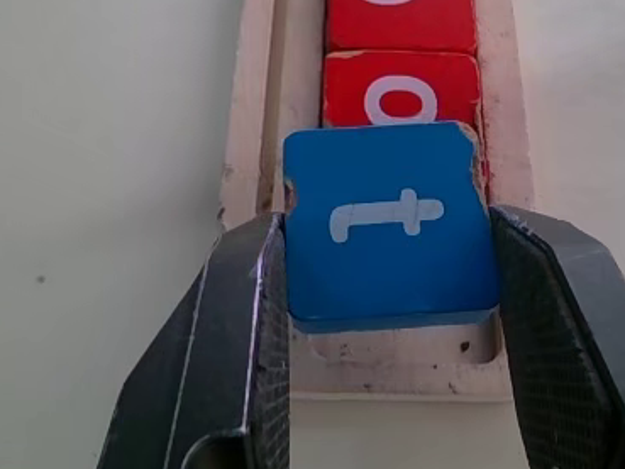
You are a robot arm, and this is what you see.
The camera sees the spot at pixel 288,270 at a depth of 3.8 inches.
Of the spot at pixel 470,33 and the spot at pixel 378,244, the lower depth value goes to the spot at pixel 378,244.
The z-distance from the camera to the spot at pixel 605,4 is 6.0 inches.
